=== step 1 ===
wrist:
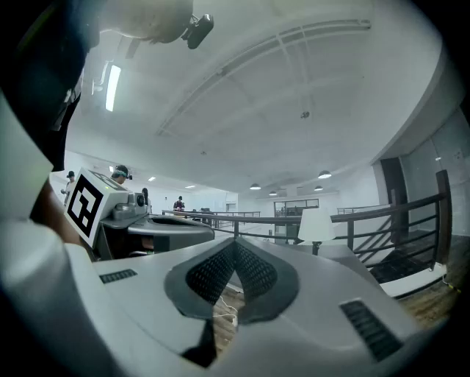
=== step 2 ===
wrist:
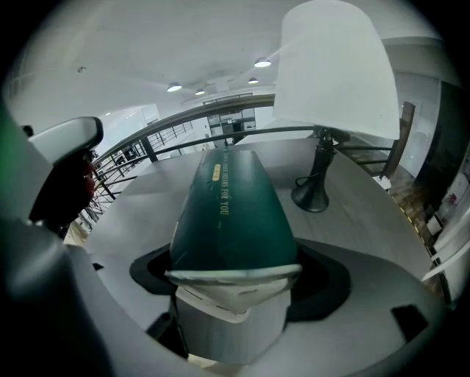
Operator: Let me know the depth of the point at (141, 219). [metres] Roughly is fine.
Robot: 0.3 m.
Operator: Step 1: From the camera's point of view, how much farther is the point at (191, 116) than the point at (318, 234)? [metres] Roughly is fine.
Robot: 2.1 m.
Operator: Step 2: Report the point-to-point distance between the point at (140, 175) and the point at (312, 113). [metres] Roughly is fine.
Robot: 0.9 m.
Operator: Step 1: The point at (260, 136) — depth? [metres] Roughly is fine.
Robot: 3.3 m.
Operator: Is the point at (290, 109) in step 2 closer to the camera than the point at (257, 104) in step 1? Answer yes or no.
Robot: Yes.
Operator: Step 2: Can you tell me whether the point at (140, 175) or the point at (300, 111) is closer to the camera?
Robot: The point at (300, 111).
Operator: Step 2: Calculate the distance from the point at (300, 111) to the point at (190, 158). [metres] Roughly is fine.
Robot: 0.6 m.
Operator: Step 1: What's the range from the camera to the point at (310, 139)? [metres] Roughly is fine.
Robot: 3.3 m.
